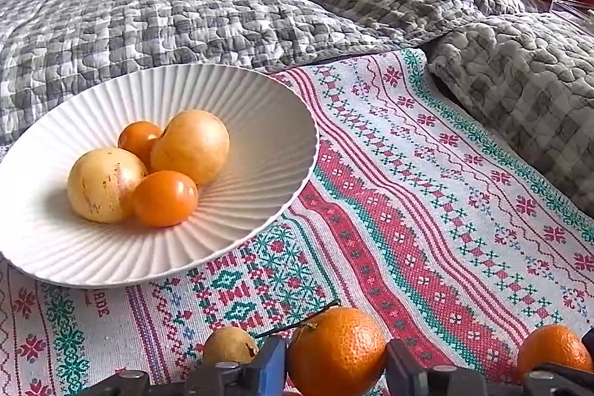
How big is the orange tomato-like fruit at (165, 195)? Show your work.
Real size ≈ 3.0 cm
Edge pixels: (165, 170), (165, 227)
Apparent size = 227 − 170 = 57 px
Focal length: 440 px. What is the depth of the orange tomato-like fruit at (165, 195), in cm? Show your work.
Depth = focal length × real size ÷ apparent size = 440 × 3.0 ÷ 57 = 23.2 cm
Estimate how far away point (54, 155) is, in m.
0.251
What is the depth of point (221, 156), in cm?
24.7
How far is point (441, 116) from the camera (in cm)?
34.0
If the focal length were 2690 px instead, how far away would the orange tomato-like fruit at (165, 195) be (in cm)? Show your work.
Depth = focal length × real size ÷ apparent size = 2690 × 3.0 ÷ 57 = 141.6 cm
